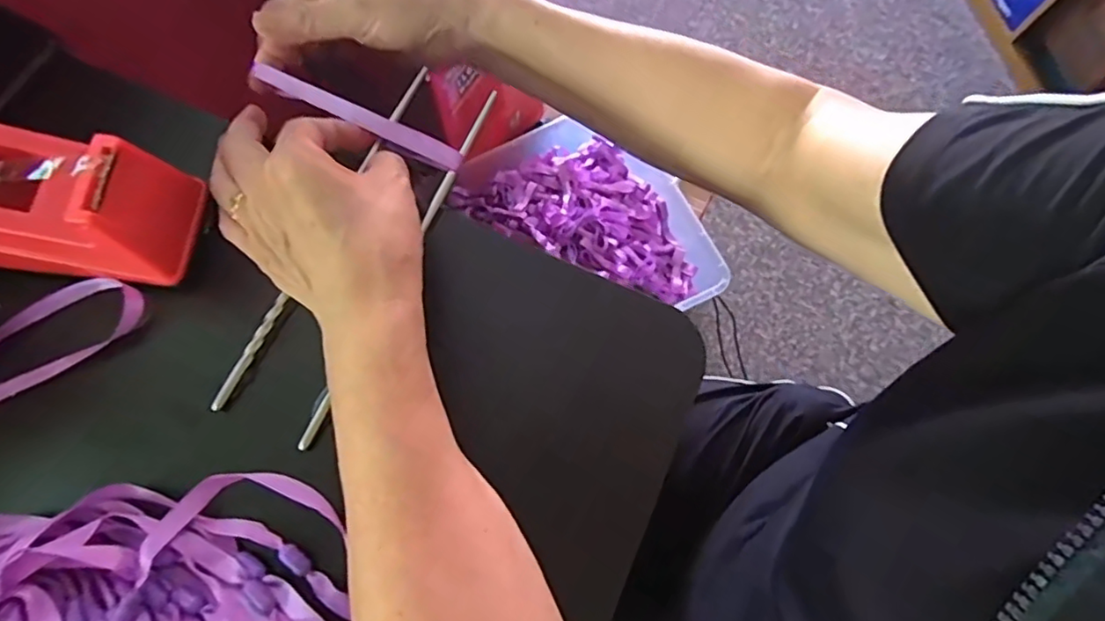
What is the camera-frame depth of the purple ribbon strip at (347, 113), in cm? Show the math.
Opposite edges: (250, 71), (460, 165)
Real size parallel to the image plane: about 13.2 cm
Apparent size = sqrt((460 - 250)^2 + (165 - 71)^2) = 230 px
Focal length: about 580 px
Depth = focal length * real size / apparent size = 580 * 13.2 / 230 = 33.3 cm
